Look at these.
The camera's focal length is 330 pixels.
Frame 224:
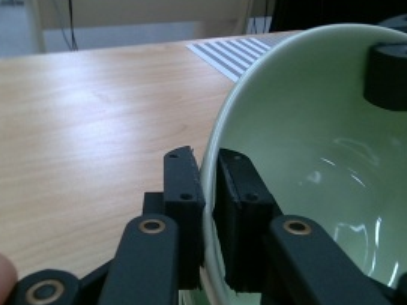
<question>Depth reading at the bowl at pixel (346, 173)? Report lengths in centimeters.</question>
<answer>16.7</answer>
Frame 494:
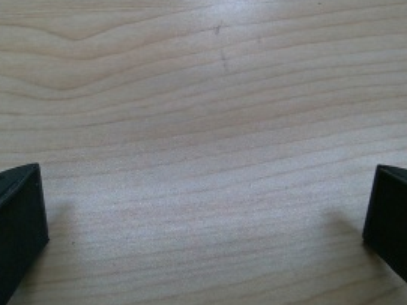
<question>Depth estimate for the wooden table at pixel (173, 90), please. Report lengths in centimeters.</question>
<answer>11.7</answer>
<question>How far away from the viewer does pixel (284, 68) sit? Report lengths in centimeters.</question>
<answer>12.6</answer>
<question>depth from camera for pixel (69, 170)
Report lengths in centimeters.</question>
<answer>10.0</answer>
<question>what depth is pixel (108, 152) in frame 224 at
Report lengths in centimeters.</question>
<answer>30.5</answer>
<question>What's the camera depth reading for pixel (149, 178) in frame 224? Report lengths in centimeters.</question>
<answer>28.5</answer>
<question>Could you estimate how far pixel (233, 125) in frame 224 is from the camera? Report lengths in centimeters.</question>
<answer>12.3</answer>
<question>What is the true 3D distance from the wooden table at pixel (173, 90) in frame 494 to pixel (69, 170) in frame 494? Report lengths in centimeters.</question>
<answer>4.5</answer>
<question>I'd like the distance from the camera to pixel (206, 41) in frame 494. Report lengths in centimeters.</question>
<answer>13.0</answer>
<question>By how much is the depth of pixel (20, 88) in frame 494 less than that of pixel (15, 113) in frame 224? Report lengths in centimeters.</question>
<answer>22.3</answer>
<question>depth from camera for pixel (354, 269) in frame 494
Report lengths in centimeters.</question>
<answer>9.4</answer>
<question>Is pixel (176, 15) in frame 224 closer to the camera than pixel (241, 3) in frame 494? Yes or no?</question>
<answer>No.</answer>
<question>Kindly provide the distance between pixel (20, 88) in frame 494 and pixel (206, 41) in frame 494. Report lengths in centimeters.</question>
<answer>7.2</answer>
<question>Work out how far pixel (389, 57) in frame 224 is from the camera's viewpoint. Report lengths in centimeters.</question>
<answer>9.7</answer>
